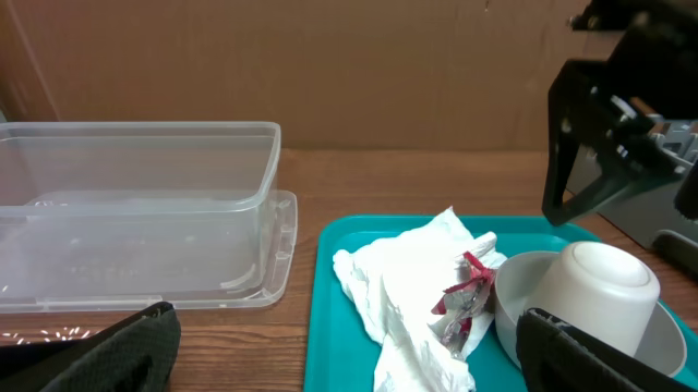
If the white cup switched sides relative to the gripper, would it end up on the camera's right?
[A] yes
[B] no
[B]
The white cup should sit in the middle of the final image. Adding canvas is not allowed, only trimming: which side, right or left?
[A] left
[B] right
[A]
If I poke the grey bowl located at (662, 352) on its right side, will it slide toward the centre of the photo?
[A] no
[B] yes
[B]
